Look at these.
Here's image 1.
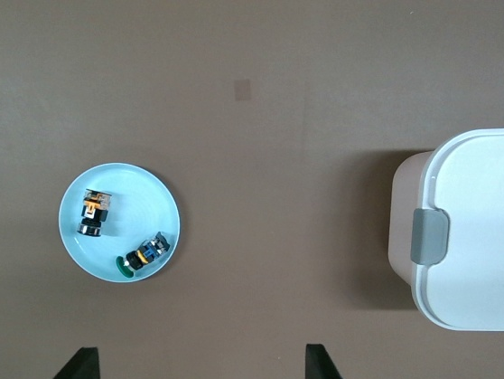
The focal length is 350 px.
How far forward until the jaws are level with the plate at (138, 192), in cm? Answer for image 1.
38
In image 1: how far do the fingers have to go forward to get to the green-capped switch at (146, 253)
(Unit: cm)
36
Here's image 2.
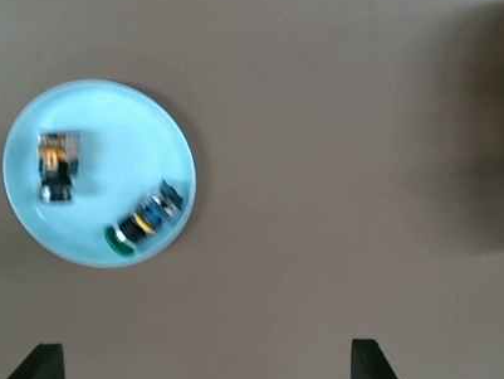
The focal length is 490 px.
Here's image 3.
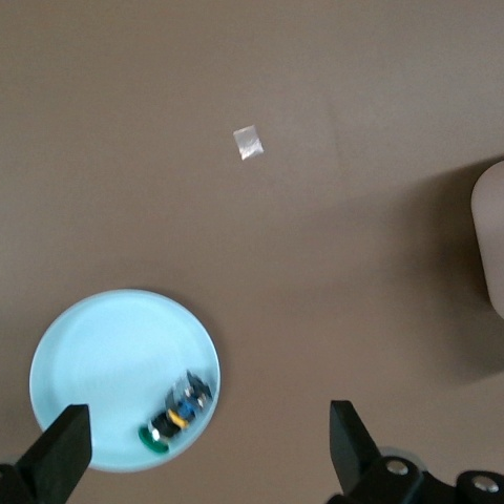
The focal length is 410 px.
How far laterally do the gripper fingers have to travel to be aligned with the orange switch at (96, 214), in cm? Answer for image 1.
left: 18
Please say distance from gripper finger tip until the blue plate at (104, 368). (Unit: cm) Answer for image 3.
29
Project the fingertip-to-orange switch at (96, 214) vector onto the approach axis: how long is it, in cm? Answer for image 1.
35
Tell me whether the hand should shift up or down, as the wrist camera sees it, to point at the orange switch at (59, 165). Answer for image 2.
up
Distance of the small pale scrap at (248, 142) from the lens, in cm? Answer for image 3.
42
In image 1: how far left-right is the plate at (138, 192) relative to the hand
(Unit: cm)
left: 13
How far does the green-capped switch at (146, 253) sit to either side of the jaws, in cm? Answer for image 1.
left: 11
